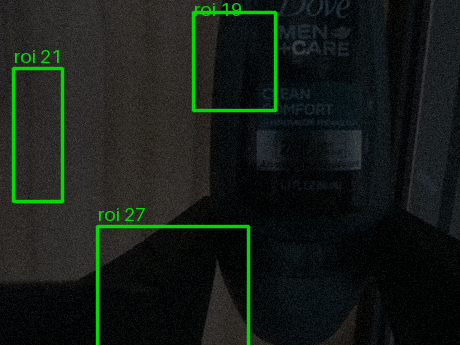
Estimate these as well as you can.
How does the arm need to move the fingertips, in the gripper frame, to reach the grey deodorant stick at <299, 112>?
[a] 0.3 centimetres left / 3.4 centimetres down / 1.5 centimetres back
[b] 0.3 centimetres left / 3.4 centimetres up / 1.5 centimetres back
b
